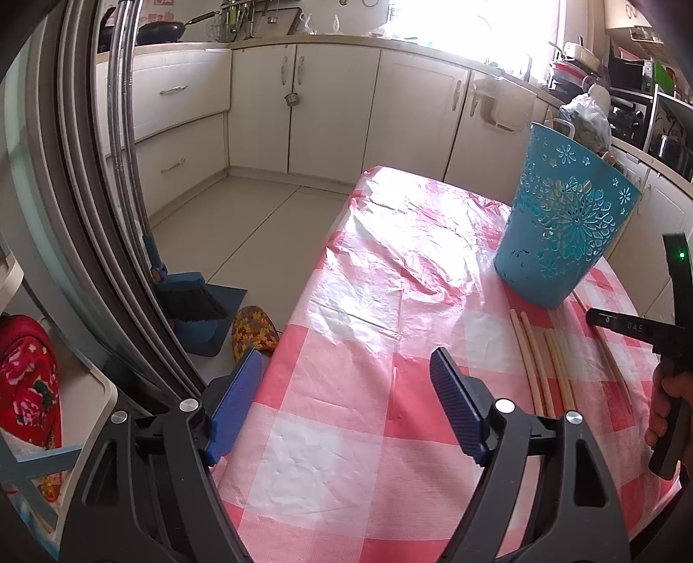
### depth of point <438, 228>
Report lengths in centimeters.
29.2 centimeters

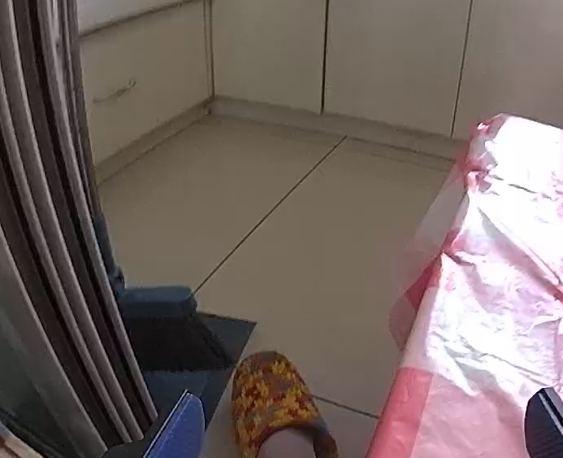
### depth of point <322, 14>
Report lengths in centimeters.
124.1 centimeters

